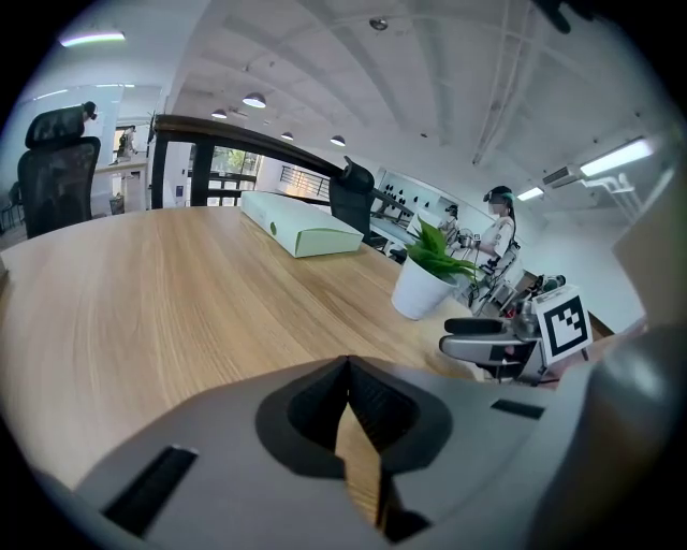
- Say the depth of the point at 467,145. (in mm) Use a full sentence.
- From the lens, the point at 467,145 is about 3125 mm away.
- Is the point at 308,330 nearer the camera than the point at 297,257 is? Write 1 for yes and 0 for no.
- 1
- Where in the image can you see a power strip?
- I can't answer that: there isn't a power strip in the photo.
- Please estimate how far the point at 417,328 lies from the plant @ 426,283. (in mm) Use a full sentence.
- The distance from the point at 417,328 to the plant @ 426,283 is 88 mm.
